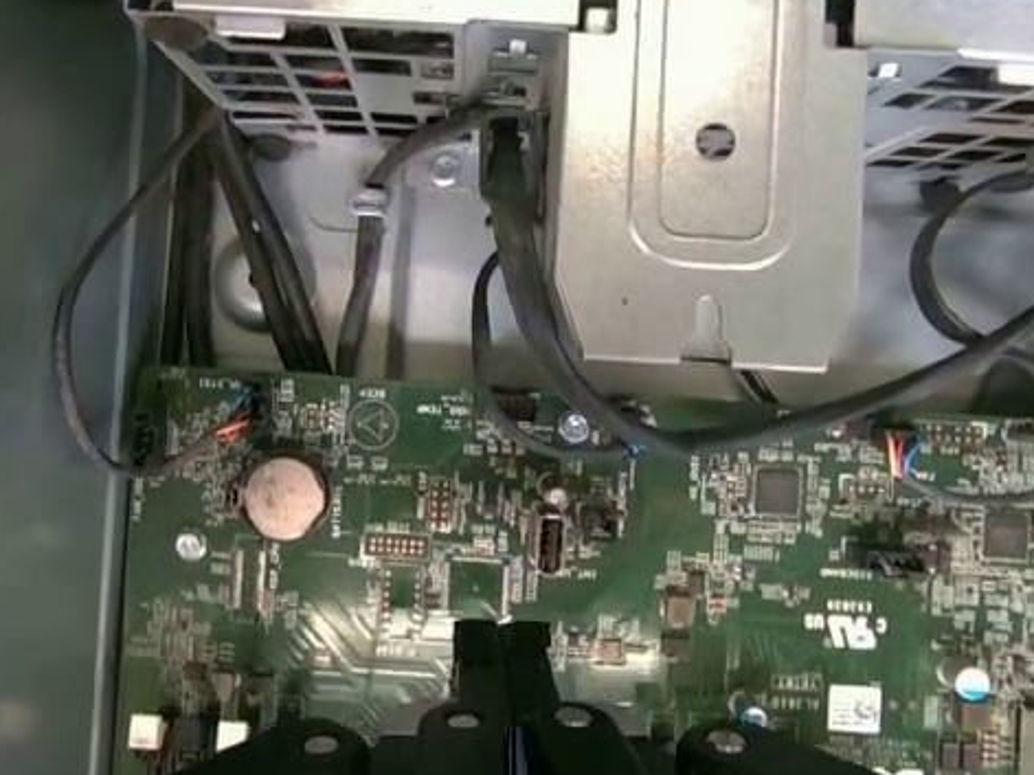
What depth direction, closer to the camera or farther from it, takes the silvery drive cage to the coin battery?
farther

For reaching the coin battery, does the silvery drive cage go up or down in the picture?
down

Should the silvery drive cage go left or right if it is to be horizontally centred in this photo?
left

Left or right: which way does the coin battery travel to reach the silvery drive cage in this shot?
right

